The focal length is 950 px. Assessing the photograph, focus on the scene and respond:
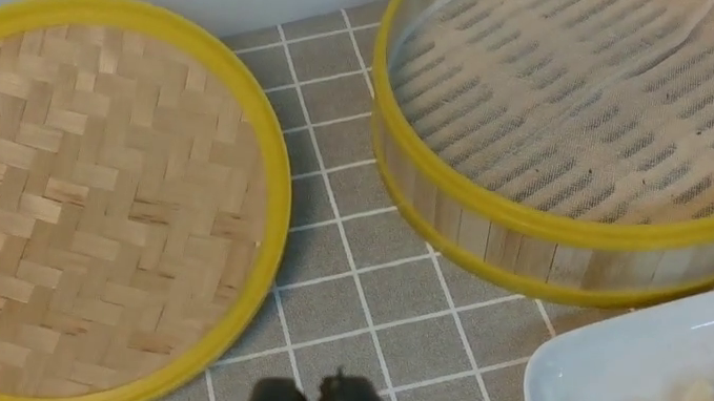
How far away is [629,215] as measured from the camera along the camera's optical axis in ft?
1.767

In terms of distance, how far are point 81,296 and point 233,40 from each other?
230 millimetres

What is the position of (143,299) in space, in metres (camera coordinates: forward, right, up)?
(0.531, -0.121, -0.057)

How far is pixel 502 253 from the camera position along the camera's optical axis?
0.523 m

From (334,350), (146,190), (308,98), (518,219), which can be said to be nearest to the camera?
(518,219)

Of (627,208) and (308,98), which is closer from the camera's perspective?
(627,208)

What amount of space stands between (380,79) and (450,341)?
0.154 metres

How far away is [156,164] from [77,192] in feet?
0.165

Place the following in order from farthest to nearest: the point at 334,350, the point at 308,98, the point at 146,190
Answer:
the point at 308,98 > the point at 146,190 > the point at 334,350

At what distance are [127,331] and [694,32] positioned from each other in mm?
396

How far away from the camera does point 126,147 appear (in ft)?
1.857

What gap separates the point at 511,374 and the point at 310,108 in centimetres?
22.3

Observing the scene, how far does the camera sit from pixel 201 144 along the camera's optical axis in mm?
562

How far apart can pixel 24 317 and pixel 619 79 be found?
0.383 metres

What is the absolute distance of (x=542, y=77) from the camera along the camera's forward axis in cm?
60.2

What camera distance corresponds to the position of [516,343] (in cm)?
52.6

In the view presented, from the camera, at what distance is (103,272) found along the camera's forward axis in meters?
0.540

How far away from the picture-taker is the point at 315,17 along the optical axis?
2.240ft

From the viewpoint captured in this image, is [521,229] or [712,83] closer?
[521,229]

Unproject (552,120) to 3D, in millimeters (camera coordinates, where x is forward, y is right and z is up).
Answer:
(583, 117, 48)

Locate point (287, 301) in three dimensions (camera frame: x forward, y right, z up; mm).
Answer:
(543, -40, -58)

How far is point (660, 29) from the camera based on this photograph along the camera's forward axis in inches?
24.49
